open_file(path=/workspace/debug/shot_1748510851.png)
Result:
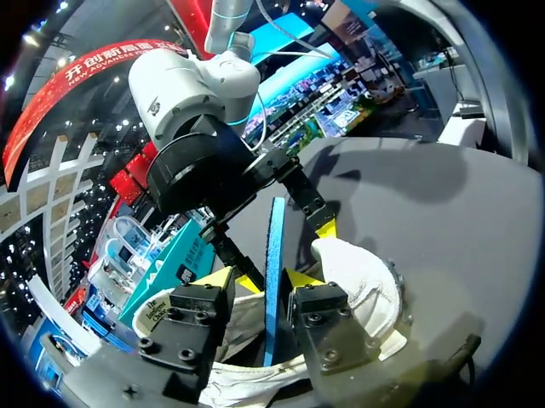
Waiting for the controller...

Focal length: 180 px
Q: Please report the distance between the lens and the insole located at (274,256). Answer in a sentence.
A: The depth is 10.1 centimetres.
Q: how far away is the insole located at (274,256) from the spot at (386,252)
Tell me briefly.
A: ~16.1 centimetres
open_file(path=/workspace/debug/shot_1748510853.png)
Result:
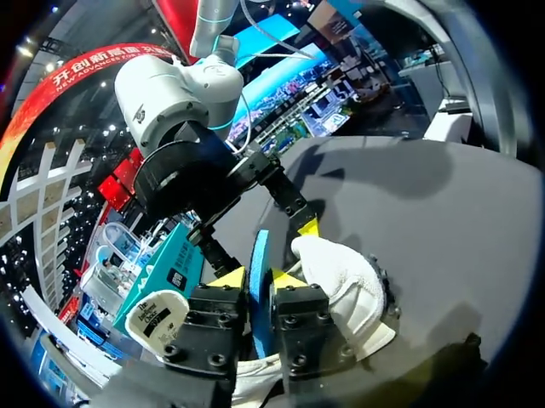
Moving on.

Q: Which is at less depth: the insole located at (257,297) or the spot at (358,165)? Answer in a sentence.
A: That's the insole located at (257,297).
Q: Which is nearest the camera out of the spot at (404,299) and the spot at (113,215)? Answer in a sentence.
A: The spot at (404,299) sits closer.
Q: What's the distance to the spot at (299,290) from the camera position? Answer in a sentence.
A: That's 8.3 centimetres.
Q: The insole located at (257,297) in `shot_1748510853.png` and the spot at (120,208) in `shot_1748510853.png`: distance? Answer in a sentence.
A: It's about 597.1 centimetres.
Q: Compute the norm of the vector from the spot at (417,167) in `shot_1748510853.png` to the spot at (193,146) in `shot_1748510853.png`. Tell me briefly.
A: approx 30.0 centimetres
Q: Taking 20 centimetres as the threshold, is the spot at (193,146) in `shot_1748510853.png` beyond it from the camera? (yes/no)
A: no
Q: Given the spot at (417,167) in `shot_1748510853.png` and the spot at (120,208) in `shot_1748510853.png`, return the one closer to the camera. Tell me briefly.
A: the spot at (417,167) in `shot_1748510853.png`
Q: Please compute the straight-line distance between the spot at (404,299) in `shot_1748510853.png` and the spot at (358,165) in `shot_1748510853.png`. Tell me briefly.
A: Best guess: 28.4 centimetres.
